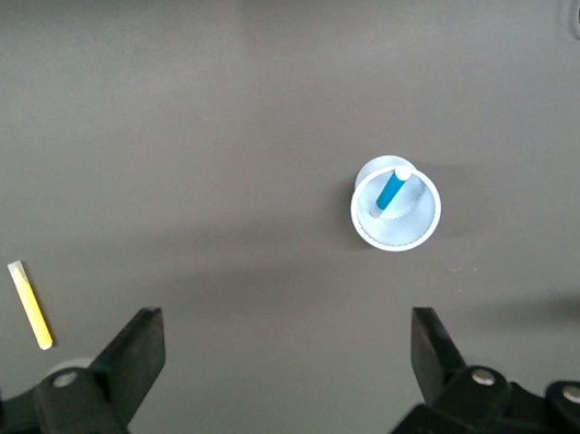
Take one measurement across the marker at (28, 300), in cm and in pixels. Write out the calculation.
Actual span ≈ 13.2 cm
Edges: (13, 262), (48, 349)
Span in pixels = √((48 - 13)² + (349 - 262)²) = 94 px
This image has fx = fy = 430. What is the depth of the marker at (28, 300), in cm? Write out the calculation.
Depth = focal length × actual span / span in pixels = 430 × 13.2 / 94 = 60.4 cm
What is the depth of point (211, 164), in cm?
53.8
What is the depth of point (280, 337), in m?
0.57
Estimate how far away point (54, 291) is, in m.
0.59
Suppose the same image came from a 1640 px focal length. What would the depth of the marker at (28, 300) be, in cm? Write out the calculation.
Depth = focal length × actual span / span in pixels = 1640 × 13.2 / 94 = 230.3 cm
